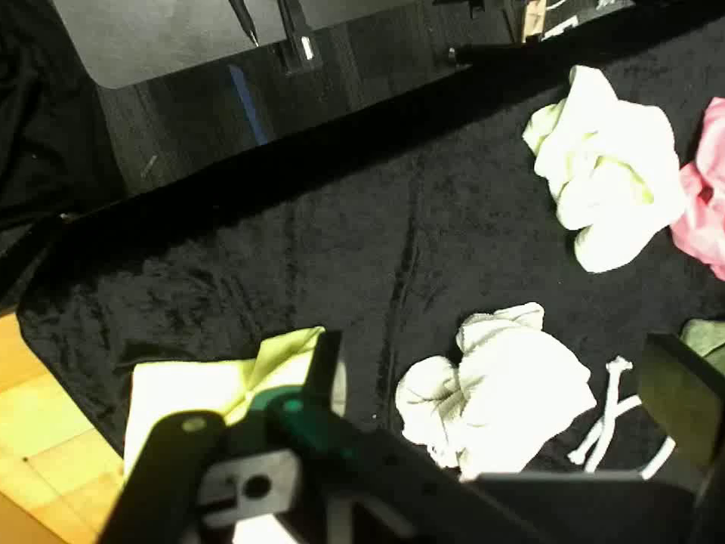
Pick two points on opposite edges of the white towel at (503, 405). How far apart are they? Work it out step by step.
Real size ~ 12.7 cm
Edges: (462, 359), (540, 448)
Size in pixels = sqrt((540 - 462)**2 + (448 - 359)**2) = 118 px
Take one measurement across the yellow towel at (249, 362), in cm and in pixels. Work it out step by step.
Real size ~ 21.6 cm
Edges: (128, 422), (322, 327)
Size in pixels = sqrt((322 - 128)**2 + (422 - 327)**2) = 216 px
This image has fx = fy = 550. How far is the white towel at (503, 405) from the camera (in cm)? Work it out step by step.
Depth = focal length * real size / size in pixels = 550 * 12.7 / 118 = 59.2 cm
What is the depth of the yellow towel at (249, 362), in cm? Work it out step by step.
Depth = focal length * real size / size in pixels = 550 * 21.6 / 216 = 55.0 cm
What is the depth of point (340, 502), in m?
0.094
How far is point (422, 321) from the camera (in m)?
0.631
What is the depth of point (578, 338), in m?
0.705
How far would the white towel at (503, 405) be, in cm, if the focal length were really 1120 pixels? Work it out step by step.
Depth = focal length * real size / size in pixels = 1120 * 12.7 / 118 = 120.5 cm
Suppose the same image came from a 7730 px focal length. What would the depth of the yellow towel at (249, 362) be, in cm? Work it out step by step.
Depth = focal length * real size / size in pixels = 7730 * 21.6 / 216 = 773.0 cm
